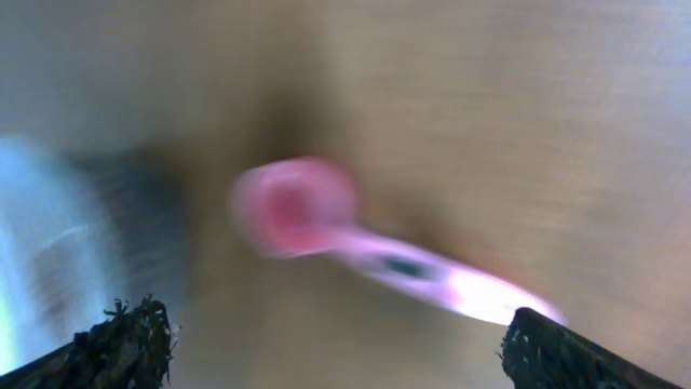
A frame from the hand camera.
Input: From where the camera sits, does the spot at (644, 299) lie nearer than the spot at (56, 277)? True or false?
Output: true
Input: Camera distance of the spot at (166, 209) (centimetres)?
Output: 24.5
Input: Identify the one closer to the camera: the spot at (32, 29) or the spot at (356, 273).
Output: spot at (356, 273)
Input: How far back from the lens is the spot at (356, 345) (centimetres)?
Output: 20.7
